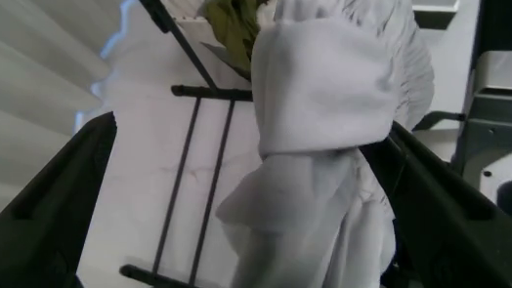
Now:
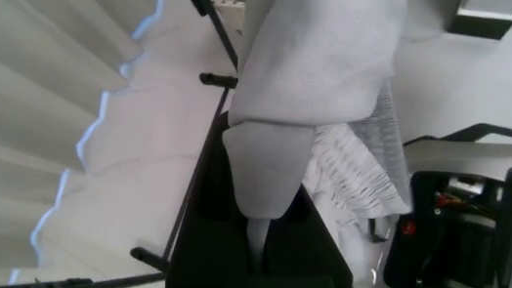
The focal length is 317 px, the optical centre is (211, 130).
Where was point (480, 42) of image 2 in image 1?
[432, 33]
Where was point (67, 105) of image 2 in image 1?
[41, 131]
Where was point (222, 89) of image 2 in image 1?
[194, 99]
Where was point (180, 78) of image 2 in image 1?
[152, 92]
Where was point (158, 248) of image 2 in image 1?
[147, 263]
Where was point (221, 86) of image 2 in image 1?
[193, 96]
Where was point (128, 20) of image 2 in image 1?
[95, 40]
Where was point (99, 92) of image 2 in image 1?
[73, 114]
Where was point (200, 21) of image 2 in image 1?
[164, 37]
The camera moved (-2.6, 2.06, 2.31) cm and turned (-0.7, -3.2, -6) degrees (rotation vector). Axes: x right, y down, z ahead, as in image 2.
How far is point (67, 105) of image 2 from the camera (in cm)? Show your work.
Same point in image 1: (41, 131)
Lens distortion: small
Corrected for the turn = (41, 131) rotated by (0.7, 3.2, 6) degrees = (64, 111)
Shift in y = 111 - 105 = 6 px, too small to triangulate
Depth by eye ≈ 124.4 cm
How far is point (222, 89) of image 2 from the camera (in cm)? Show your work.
Same point in image 1: (194, 99)
Lens distortion: small
Corrected for the turn = (194, 99) rotated by (0.7, 3.2, 6) degrees = (215, 94)
Shift in x = 215 - 222 = -7 px, too small to triangulate
Depth by eye ≈ 126.6 cm
